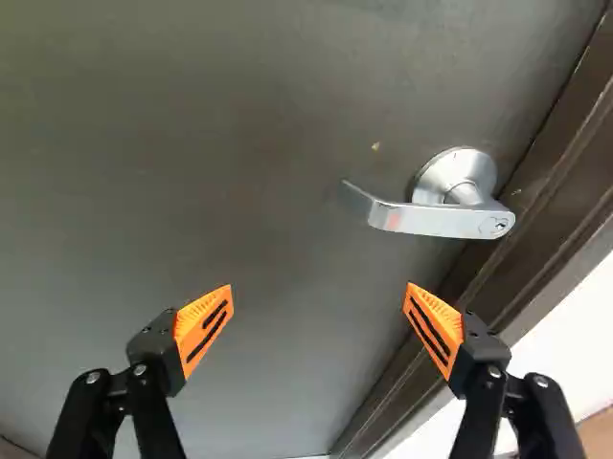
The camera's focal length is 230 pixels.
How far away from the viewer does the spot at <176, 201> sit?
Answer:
216 mm
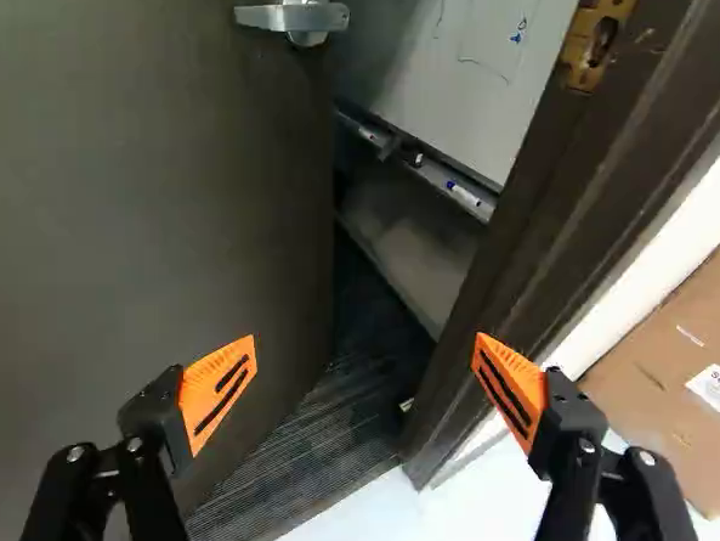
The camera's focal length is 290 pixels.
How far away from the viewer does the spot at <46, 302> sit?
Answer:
307 mm
